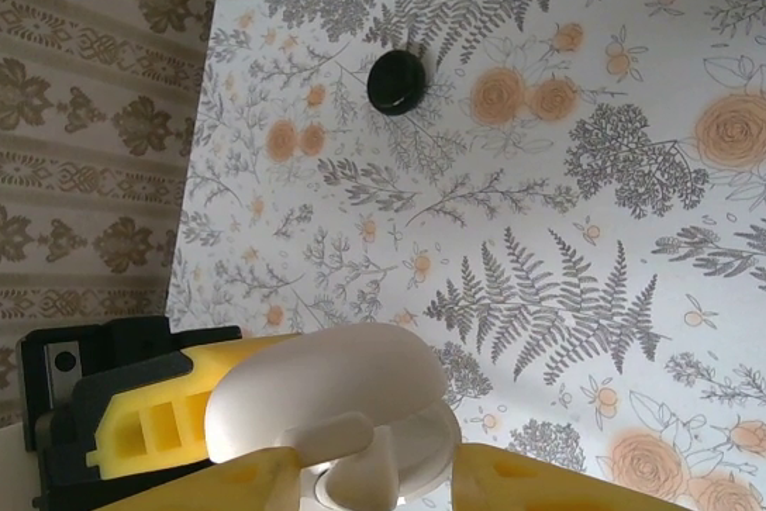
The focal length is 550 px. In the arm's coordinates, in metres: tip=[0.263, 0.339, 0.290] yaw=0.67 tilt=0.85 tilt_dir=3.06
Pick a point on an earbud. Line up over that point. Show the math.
Earbud: at (386, 482)
Going straight down, the gripper lands at: (381, 466)
Error right in the image ≈ -0.001 m
Error up in the image ≈ -0.003 m
Image right, in the arm's axes = (cos(yaw), sin(yaw)) = (cos(0.67), sin(0.67)) = (0.784, 0.621)
Image up, in the arm's axes = (-sin(yaw), cos(yaw)) = (-0.621, 0.784)
Move = error right × image right + error up × image up = -0.001 × (0.784, 0.621) + (-0.003) × (-0.621, 0.784) = (0.001, -0.003) m
Target = tip + move = (0.263, 0.339) + (0.001, -0.003) = (0.264, 0.336) m
Length of the move = √(0.001² + (-0.003)²) = 0.003 m
Already lined up (within 0.02 m)? 0.003 < 0.02, so yes
